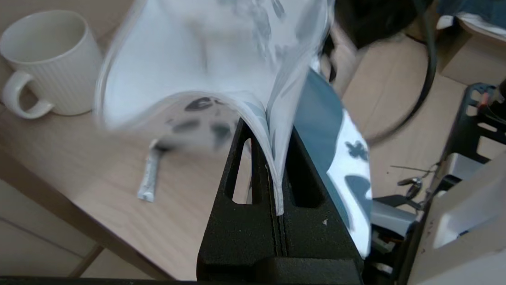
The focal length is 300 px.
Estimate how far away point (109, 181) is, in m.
0.336
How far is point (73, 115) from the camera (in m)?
0.382
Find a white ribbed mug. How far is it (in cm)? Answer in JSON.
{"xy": [52, 64], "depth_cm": 32.1}
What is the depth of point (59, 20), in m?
0.375
